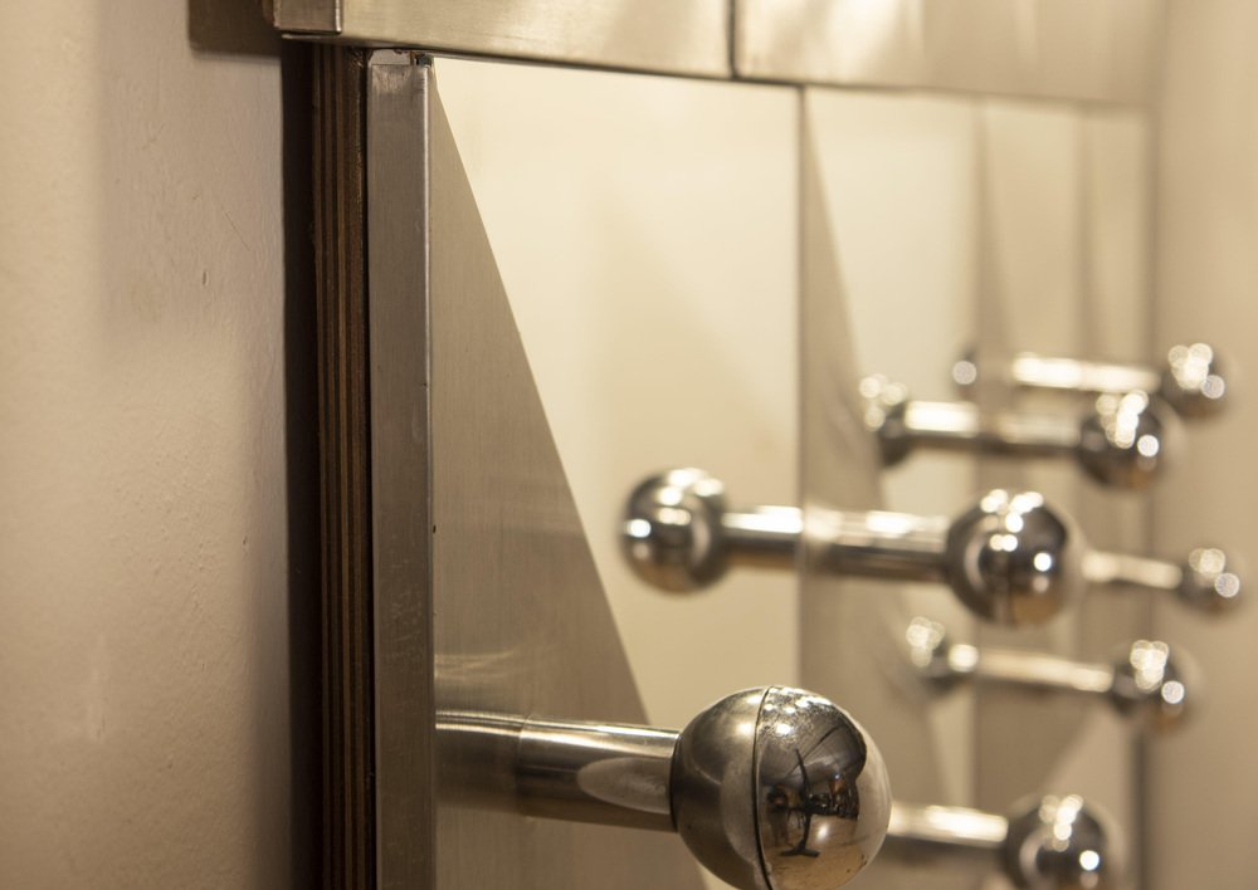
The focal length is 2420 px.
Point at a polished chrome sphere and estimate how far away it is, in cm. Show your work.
Location: (1014, 558)
Opposite edges: (949, 529), (1081, 587)
Apparent span = √((1081 − 949)² + (587 − 529)²) = 144 px
Physical span ≈ 5.0 cm
Distance = focal length × physical span ÷ apparent span = 2420 × 5.0 ÷ 144 = 84.0 cm
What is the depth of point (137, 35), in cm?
56.8
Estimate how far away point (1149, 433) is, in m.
1.01
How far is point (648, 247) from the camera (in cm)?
71.4
